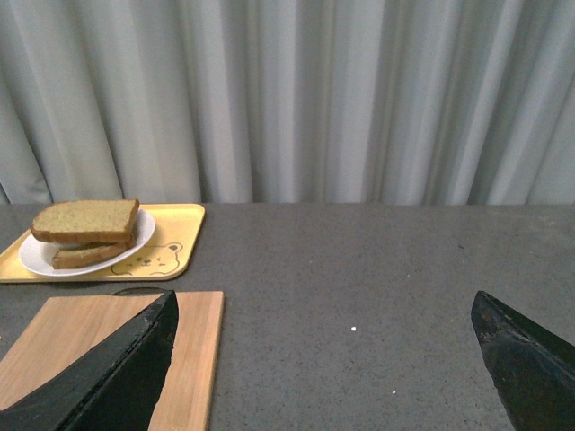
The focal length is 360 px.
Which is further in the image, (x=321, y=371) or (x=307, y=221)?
(x=307, y=221)

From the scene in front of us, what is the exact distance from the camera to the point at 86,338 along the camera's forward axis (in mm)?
426

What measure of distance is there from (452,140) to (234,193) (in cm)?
46.6

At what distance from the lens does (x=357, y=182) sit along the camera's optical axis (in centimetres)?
75.0

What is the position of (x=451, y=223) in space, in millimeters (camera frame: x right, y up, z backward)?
(315, -7, -686)

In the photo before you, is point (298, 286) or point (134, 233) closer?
point (298, 286)

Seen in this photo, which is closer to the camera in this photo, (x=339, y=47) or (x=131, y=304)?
(x=131, y=304)

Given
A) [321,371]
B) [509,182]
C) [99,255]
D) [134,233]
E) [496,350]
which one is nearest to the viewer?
[496,350]

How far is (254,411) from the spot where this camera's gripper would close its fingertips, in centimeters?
31.6

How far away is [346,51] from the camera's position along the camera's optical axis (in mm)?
639

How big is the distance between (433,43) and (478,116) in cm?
16.3

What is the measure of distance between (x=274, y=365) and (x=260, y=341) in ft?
0.128

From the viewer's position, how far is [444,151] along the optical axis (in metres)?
0.747

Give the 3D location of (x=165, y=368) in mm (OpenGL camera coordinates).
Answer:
(-32, -39, -92)

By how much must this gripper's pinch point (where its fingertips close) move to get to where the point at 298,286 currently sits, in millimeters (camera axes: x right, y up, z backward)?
(8, -76, -427)

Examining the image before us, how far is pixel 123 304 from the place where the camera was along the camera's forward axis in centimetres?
47.8

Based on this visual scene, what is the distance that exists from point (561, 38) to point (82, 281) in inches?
34.08

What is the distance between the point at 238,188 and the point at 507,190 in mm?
562

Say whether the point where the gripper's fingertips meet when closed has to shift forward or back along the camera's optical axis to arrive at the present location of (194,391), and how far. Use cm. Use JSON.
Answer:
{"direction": "forward", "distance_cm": 25.6}

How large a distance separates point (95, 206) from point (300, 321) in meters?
0.389

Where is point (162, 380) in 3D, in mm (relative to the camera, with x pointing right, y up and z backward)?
(-32, -41, -90)

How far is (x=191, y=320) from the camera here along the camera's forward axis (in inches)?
17.72

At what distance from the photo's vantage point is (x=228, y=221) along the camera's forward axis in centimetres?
70.1

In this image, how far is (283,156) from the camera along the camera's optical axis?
0.735m

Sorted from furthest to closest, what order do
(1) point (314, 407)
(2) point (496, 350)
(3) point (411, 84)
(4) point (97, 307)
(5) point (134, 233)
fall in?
(3) point (411, 84), (5) point (134, 233), (4) point (97, 307), (1) point (314, 407), (2) point (496, 350)

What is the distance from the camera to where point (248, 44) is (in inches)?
25.13

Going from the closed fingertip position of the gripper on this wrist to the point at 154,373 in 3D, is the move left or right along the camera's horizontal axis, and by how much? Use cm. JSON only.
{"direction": "left", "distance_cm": 4.0}
